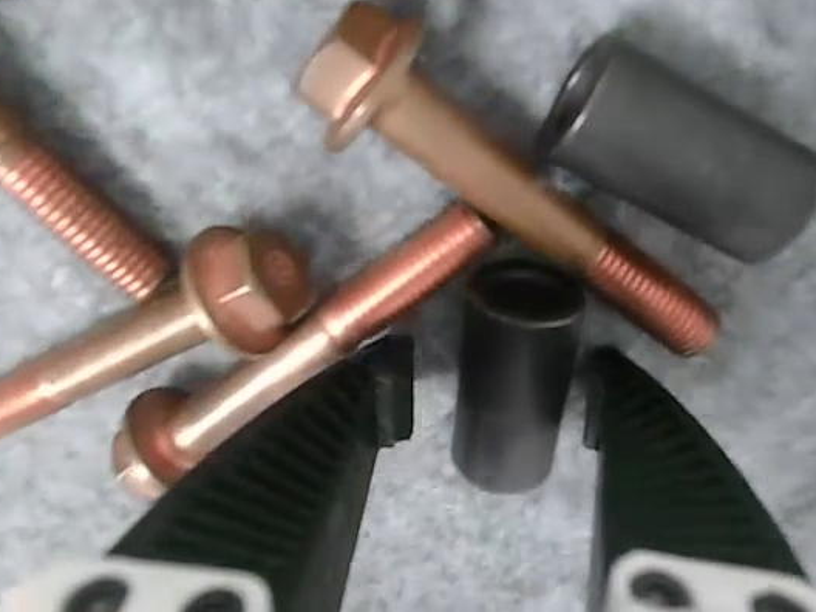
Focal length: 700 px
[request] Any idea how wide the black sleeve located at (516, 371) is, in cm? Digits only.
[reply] 1.7
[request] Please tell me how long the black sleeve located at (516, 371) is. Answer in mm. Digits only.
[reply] 38
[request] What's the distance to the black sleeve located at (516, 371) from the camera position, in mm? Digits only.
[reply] 101
